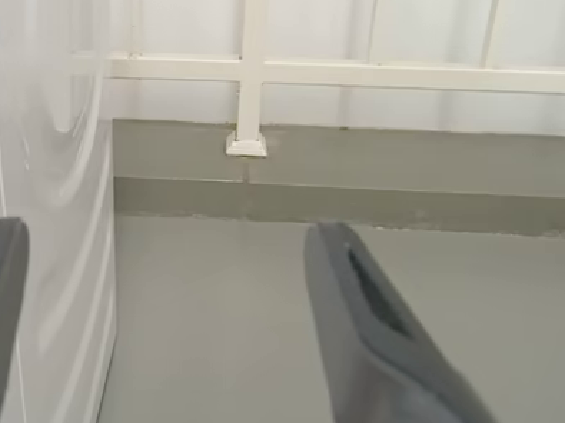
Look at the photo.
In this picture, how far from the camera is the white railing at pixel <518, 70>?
1.22m
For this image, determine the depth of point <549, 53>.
1.31m
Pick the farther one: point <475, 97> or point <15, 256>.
Point <475, 97>
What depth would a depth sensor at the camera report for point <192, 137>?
1.26m
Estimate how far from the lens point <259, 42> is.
1.13m
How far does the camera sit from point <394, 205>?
1.19m
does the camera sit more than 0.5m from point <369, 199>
Yes
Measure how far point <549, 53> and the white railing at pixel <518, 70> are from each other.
0.12m
